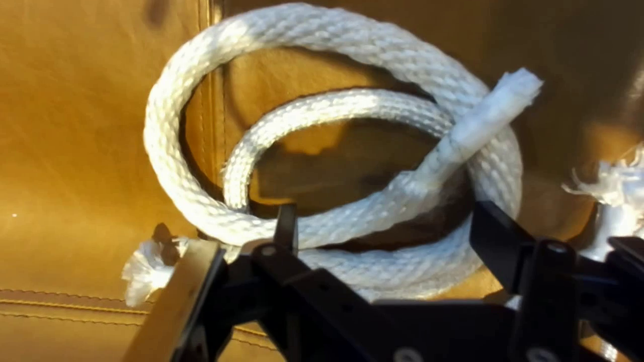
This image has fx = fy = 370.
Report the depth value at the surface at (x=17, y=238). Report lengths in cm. 22.0
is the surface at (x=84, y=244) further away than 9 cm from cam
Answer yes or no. yes
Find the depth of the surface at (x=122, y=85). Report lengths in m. 0.187
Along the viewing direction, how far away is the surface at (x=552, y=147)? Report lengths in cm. 17.2
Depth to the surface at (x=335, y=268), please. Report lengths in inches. 7.5
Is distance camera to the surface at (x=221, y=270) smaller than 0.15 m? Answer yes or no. yes
